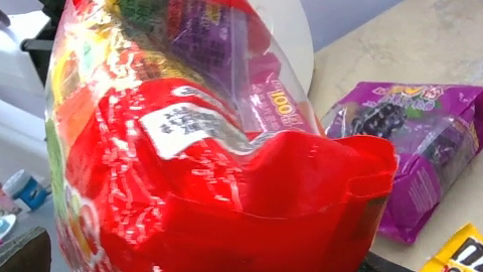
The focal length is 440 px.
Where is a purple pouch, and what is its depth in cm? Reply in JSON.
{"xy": [436, 118], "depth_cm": 37.8}
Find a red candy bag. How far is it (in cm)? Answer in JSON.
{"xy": [219, 206], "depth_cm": 8.9}
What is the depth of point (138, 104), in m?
0.106
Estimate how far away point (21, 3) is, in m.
0.666
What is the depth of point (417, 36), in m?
0.555
